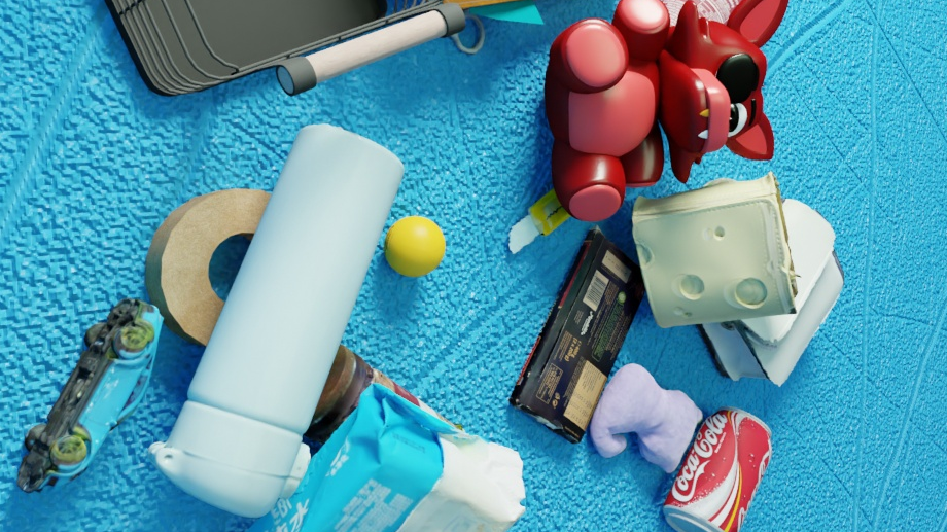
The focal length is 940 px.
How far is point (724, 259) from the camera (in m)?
0.713
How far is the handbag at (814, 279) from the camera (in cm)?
83.7
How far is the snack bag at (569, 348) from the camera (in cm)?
73.2
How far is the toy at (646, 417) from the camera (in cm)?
75.9
